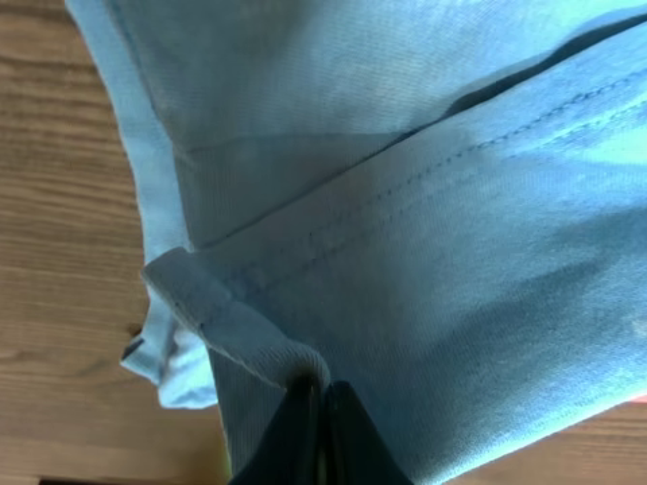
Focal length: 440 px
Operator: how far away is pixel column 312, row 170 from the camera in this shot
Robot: 12.4 centimetres
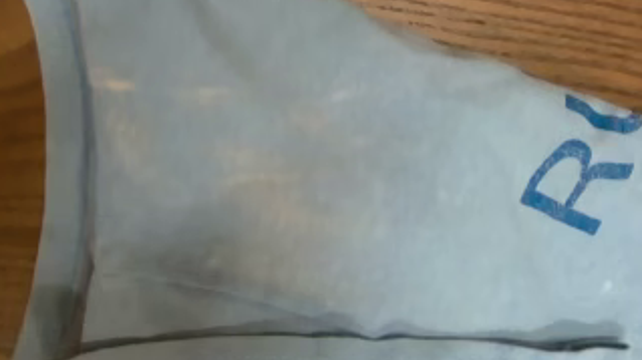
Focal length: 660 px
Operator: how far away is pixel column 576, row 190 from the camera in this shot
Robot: 23.3 centimetres
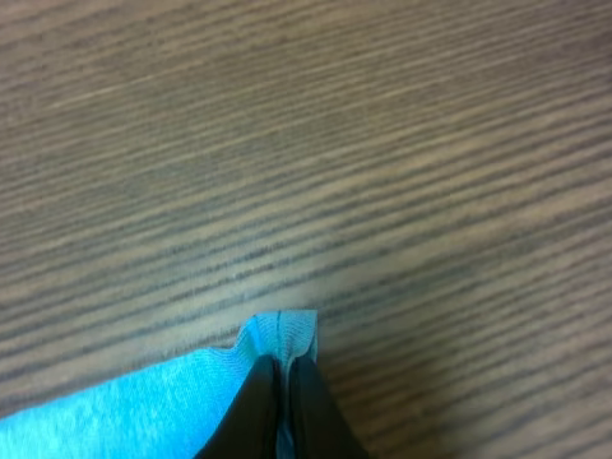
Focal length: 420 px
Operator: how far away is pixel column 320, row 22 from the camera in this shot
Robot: 13.7 centimetres
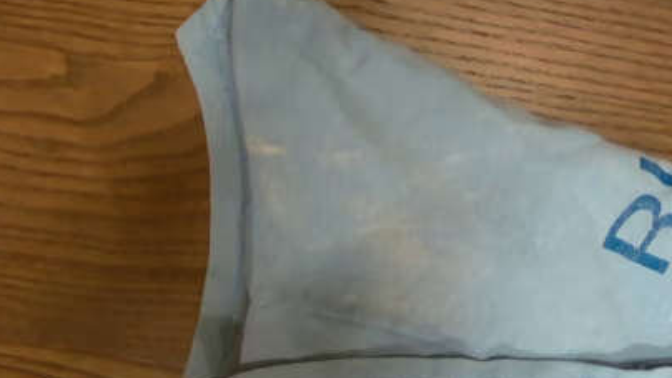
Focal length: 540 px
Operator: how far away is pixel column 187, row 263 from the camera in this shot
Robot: 22.2 centimetres
